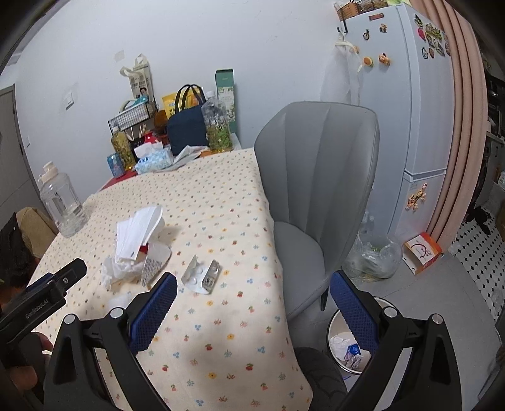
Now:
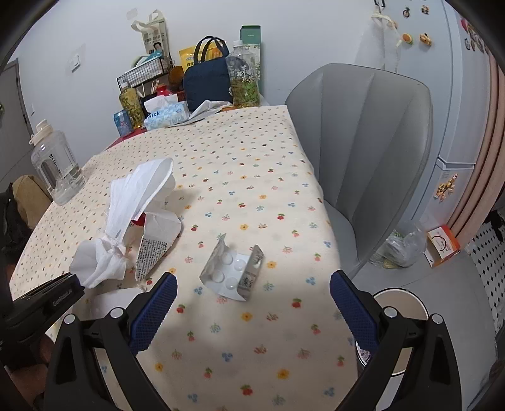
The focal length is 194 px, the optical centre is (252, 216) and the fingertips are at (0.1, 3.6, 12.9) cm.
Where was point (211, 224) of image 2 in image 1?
[190, 250]
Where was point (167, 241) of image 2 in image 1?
[161, 261]
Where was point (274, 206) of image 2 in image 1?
[231, 236]
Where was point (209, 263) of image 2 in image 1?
[186, 272]
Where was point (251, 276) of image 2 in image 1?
[211, 278]
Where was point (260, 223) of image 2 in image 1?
[221, 248]
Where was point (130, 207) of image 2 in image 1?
[137, 240]
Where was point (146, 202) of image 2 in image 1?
[147, 237]
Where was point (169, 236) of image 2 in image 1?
[163, 258]
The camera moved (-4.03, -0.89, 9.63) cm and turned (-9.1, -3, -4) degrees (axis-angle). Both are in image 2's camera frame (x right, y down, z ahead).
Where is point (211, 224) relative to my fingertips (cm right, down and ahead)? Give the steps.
Match in image 1: (190, 250)
Lens distortion: too large to triangulate
Estimated depth ≈ 19.8 cm
Right of the camera = (x − centre x) × depth ÷ focal length = (211 − 252) × 19.8 ÷ 194 = -4.2 cm
Down from the camera = (y − centre y) × depth ÷ focal length = (224 − 216) × 19.8 ÷ 194 = 0.8 cm
Offset = (right, down, depth) − fingertips = (-4.2, 0.8, 19.8) − (0.1, 3.6, 12.9) = (-4.3, -2.8, 6.9) cm
Is that point where the fingertips would close? no
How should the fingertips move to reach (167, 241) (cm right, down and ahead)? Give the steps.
Match in image 1: (161, 261)
Lens distortion: too large to triangulate
Estimated depth ≈ 17.2 cm
Right of the camera ≈ -8.1 cm
Down from the camera ≈ 2.3 cm
Offset = (right, down, depth) − fingertips = (-8.1, 2.3, 17.2) − (0.1, 3.6, 12.9) = (-8.2, -1.3, 4.3) cm
Is that point where the fingertips would close? no
